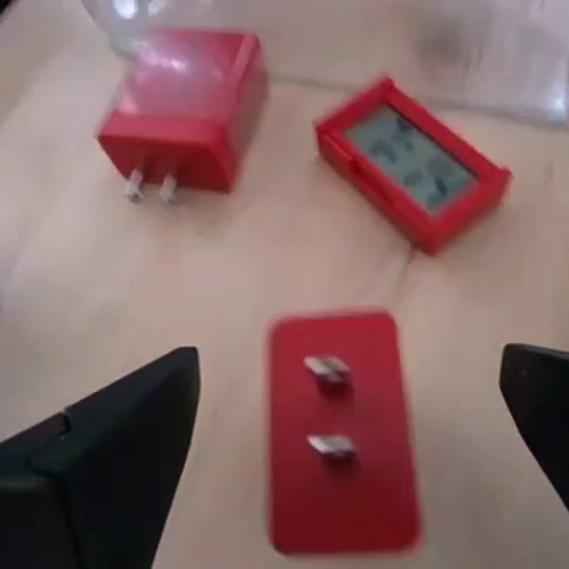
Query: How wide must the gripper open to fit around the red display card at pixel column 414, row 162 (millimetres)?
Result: around 37 millimetres
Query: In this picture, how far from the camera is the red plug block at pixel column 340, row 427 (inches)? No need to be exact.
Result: around 4 inches
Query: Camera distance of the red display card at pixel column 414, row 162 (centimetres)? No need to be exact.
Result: around 18 centimetres
